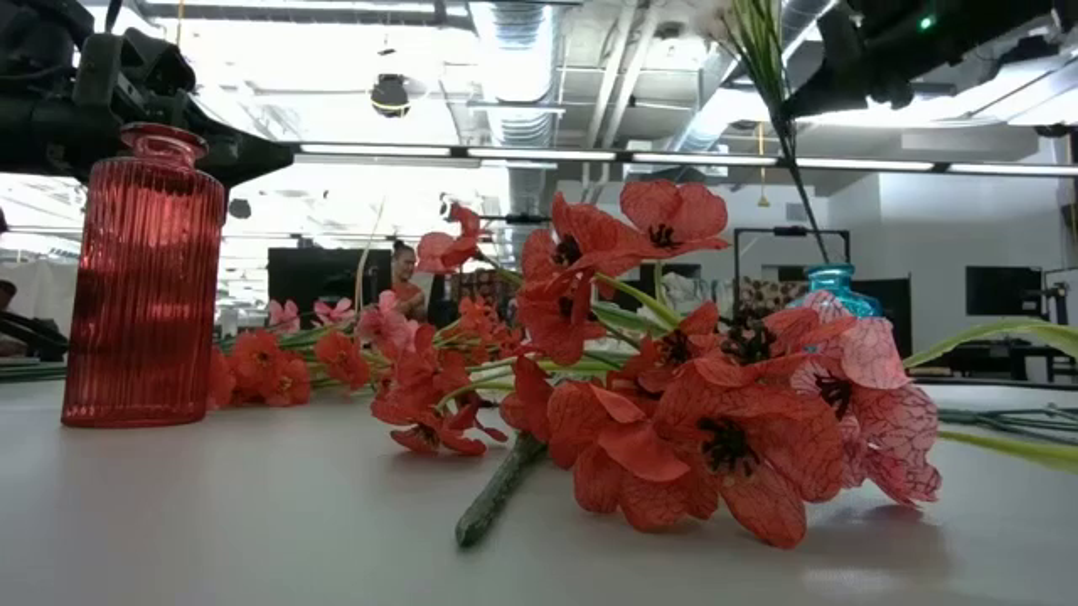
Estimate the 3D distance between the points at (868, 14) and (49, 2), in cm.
63.0
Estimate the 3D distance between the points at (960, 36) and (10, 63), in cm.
69.9
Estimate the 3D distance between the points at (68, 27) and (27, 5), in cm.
2.3
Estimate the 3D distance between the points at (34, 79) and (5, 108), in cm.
3.3
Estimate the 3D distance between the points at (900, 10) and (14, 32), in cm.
66.6
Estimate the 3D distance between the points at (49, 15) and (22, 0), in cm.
1.5
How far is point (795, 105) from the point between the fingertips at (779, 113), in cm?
2.3
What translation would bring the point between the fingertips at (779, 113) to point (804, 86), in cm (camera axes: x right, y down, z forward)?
0.9, -1.4, -3.4
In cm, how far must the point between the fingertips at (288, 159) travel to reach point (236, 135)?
3.8
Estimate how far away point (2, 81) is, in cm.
39.3
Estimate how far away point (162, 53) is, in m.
0.403
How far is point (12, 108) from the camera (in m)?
0.370
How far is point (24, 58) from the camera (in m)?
0.377
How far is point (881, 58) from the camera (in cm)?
46.3
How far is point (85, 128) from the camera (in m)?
0.376
